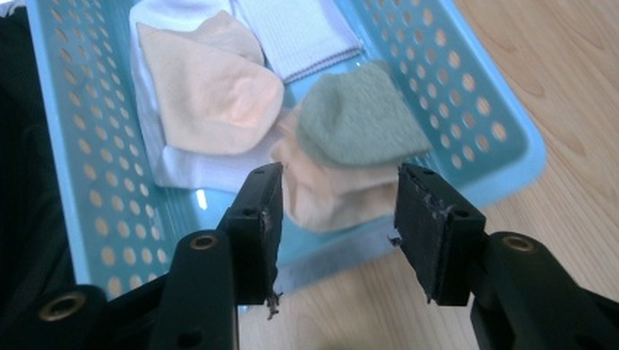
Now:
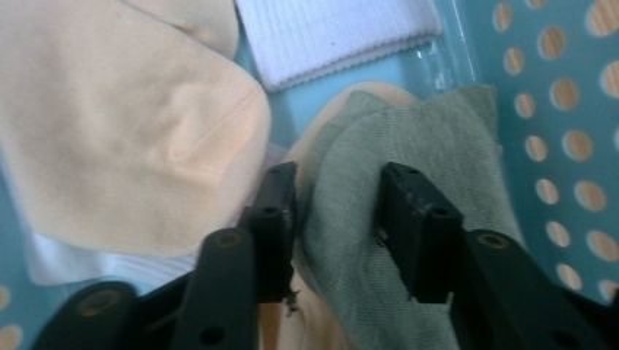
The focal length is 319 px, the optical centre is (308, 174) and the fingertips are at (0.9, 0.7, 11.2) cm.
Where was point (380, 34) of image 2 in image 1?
[332, 51]
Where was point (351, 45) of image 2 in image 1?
[319, 57]
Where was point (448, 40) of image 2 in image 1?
[367, 51]
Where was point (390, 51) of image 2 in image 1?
[339, 59]
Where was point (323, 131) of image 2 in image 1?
[310, 98]
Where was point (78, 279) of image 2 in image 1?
[182, 185]
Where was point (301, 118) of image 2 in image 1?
[299, 95]
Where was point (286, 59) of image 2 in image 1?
[288, 67]
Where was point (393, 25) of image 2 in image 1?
[338, 47]
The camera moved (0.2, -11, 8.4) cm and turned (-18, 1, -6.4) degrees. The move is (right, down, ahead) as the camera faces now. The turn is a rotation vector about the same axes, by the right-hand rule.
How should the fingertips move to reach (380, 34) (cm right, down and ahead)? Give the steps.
In image 1: (332, 51)
Lens distortion: small
Corrected for the turn = (332, 51) rotated by (18, -1, 6.4) degrees = (353, -80)
Disparity in y = -80 - 34 = -114 px
Pixels from centre = -80 - 174 = -254 px
Depth = (focal length * move down - pixels from centre * move ahead) / disparity = (319 * (-11) - (-254) * 8.4) / (-114) = (-3509 - (-2133.6)) / (-114) = -1375.4 / (-114) = 12.1 cm
Right of the camera = (x - centre x) * depth / focal length = (380 - 308) * 12.1 / 319 = 2.7 cm
Down from the camera = (y - centre y) * depth / focal length = (34 - 174) * 12.1 / 319 = -5.3 cm
From the fingertips = (right, down, depth) - fingertips = (2.7, -5.3, 12.1) - (0.9, 0.7, 11.2) = (1.8, -6.0, 0.9) cm
Between the fingers? no
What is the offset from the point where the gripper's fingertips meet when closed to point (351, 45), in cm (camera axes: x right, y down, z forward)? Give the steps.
In image 1: (319, 57)
Lens distortion: small
Corrected for the turn = (319, 57) rotated by (18, -1, 6.4) degrees = (337, -74)
Disparity in y = -74 - 45 = -119 px
Pixels from centre = -74 - 174 = -248 px
Depth = (focal length * move down - pixels from centre * move ahead) / disparity = (319 * (-11) - (-248) * 8.4) / (-119) = (-3509 - (-2083.2)) / (-119) = -1425.8 / (-119) = 12.0 cm
Right of the camera = (x - centre x) * depth / focal length = (351 - 308) * 12.0 / 319 = 1.6 cm
Down from the camera = (y - centre y) * depth / focal length = (45 - 174) * 12.0 / 319 = -4.9 cm
From the fingertips = (right, down, depth) - fingertips = (1.6, -4.9, 12.0) - (0.9, 0.7, 11.2) = (0.7, -5.6, 0.8) cm
Between the fingers? no
